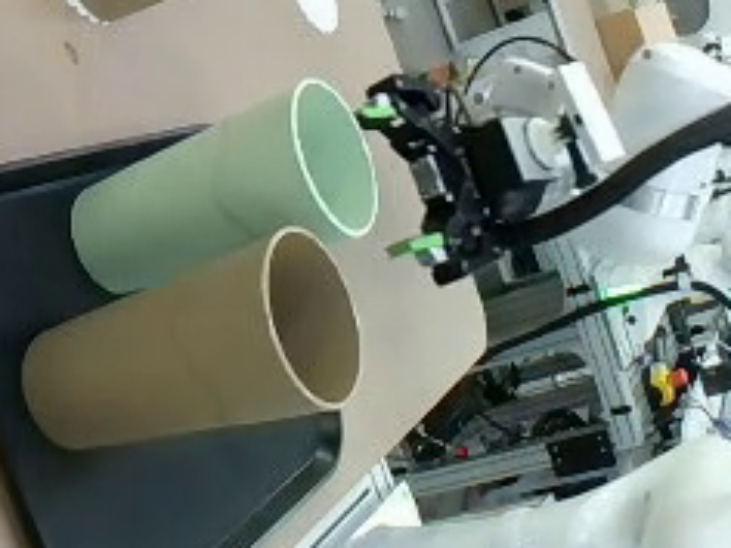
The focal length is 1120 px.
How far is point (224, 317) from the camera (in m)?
0.492
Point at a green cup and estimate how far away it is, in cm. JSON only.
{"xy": [283, 162], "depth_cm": 55.6}
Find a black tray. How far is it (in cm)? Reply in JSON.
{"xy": [137, 524], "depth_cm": 61.0}
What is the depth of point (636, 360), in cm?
268.0
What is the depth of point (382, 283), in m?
0.995
